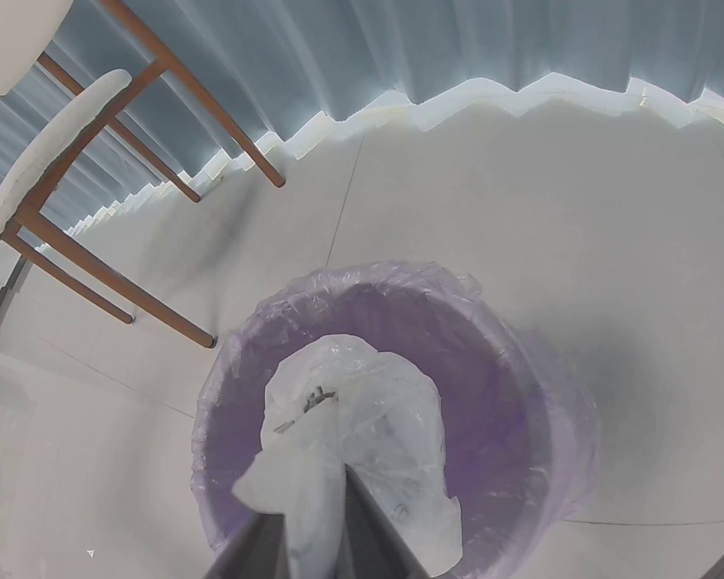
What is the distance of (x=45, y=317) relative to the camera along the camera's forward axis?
102.6 cm

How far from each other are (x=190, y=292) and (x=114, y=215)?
1.022 metres

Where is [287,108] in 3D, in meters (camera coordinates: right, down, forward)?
(-0.181, -0.471, 0.717)

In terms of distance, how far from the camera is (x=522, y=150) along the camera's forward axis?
52.8 centimetres

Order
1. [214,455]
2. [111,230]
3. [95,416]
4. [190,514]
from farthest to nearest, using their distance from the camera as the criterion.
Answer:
1. [111,230]
2. [95,416]
3. [190,514]
4. [214,455]

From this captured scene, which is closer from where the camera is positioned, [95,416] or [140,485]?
[140,485]

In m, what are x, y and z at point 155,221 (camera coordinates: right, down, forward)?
(-0.719, -0.255, 0.924)

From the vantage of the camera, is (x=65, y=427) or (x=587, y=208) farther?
(x=65, y=427)

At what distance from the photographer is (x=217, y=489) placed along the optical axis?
0.172 m

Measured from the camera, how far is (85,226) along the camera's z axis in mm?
1351

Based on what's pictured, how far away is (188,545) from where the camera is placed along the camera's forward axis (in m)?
0.359

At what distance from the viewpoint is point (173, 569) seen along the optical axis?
1.110ft

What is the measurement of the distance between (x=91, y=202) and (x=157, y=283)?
100.2 cm

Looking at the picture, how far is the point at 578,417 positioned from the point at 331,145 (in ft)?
2.401

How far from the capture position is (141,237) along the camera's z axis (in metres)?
0.916

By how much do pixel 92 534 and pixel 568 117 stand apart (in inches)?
55.83

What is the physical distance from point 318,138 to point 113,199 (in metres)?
1.121

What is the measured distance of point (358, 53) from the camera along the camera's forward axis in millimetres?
600

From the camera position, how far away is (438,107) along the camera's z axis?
0.655 metres

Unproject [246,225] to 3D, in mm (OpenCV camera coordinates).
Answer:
(-274, -158, 695)

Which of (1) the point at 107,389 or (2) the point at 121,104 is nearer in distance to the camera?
(2) the point at 121,104

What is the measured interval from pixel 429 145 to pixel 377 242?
26.0 centimetres

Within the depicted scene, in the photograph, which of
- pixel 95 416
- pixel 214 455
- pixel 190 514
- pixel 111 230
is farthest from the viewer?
pixel 111 230
